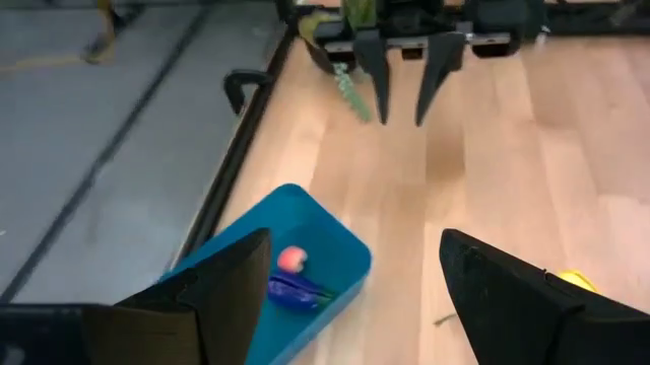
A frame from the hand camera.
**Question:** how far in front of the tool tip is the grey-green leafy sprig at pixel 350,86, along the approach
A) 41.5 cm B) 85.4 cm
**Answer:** A

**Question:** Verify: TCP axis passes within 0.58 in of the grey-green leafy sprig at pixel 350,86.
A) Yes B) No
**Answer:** B

